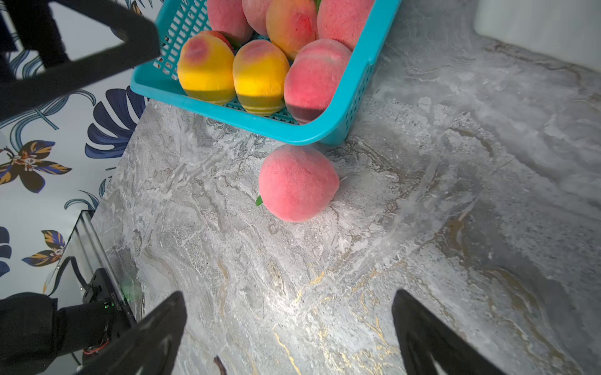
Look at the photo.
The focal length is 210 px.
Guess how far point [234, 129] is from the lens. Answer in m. About 0.337 metres.
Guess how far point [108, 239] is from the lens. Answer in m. About 0.448 metres.
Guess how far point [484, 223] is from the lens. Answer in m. About 0.167 metres.
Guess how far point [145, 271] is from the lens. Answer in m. About 0.362 metres.
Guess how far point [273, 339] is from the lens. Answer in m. About 0.227 metres.
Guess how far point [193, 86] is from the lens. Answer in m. About 0.262 metres.
